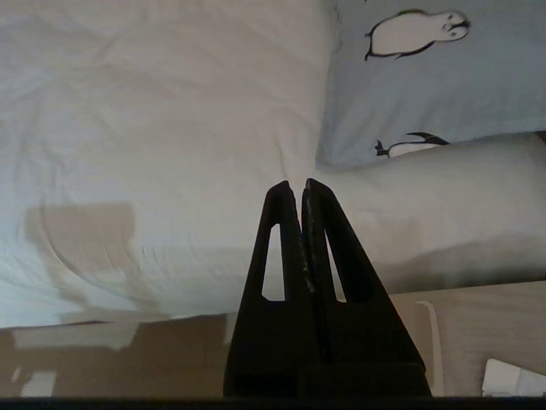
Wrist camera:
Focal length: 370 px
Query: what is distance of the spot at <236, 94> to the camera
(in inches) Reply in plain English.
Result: The camera is separated from the spot at <236, 94> by 22.0 inches.
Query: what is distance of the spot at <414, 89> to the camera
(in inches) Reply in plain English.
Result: The camera is separated from the spot at <414, 89> by 16.5 inches.
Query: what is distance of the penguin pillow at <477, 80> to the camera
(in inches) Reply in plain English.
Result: The camera is separated from the penguin pillow at <477, 80> by 16.1 inches.
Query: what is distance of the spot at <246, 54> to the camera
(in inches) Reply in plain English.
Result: The camera is separated from the spot at <246, 54> by 23.8 inches.
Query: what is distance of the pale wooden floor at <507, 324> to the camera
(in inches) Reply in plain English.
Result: The camera is separated from the pale wooden floor at <507, 324> by 17.6 inches.
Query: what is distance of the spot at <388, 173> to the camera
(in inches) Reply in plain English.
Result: The camera is separated from the spot at <388, 173> by 18.9 inches.
